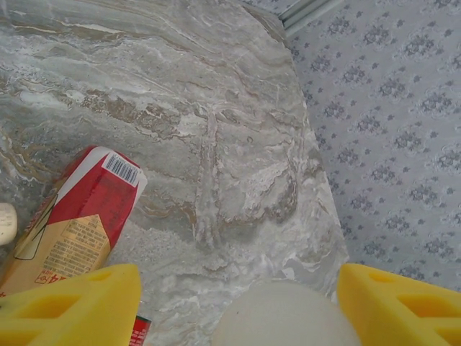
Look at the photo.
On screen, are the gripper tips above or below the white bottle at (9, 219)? below
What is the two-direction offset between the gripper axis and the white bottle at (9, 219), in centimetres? left: 17.0 centimetres, then down: 4.9 centimetres
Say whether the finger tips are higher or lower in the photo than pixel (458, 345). higher
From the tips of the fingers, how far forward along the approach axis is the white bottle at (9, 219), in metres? 0.102 metres
